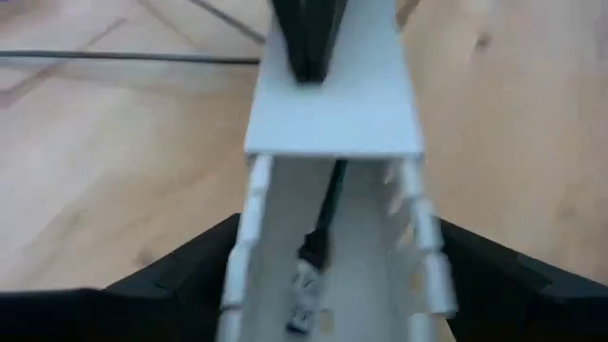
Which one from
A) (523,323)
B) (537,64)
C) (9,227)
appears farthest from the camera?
(537,64)

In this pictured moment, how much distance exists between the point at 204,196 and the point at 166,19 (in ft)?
0.51

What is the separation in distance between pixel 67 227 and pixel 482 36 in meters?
0.26

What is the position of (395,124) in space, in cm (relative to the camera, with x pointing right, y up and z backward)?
(2.9, 1.6, -9.9)

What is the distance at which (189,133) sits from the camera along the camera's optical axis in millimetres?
158

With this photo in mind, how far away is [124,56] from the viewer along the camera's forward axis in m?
0.20

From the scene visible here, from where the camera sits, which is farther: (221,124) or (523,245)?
(221,124)

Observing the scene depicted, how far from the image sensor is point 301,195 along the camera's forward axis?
5.28 inches

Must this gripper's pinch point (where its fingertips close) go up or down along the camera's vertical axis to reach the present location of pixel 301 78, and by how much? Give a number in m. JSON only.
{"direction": "up", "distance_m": 0.055}

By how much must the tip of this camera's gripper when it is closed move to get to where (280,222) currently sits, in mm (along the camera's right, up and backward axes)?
(-21, -1, -17)

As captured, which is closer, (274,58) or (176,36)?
(274,58)

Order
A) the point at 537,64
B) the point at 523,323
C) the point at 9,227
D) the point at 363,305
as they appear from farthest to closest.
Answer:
the point at 537,64 → the point at 9,227 → the point at 363,305 → the point at 523,323

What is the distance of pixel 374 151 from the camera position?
9.4 cm

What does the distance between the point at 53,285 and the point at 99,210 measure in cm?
3.2

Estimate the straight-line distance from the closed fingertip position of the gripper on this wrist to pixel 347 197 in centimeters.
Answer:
2.6

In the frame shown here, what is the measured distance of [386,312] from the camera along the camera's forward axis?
4.14 inches

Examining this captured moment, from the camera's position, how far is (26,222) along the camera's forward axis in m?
0.13

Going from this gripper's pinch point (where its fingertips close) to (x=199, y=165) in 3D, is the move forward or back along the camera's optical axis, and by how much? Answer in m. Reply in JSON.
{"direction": "forward", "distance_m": 0.037}

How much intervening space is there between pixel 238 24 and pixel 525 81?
18.6 cm

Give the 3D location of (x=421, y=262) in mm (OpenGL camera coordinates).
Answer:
(34, -26, -90)

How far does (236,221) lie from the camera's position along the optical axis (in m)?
0.10

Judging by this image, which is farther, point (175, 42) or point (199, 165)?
point (175, 42)

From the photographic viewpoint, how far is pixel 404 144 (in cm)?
9.5

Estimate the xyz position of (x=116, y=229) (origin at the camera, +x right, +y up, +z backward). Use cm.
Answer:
(-8.0, -2.3, -12.8)

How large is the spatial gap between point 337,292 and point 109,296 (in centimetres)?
8.4

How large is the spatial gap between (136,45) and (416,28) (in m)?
0.19

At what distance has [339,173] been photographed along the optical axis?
0.448ft
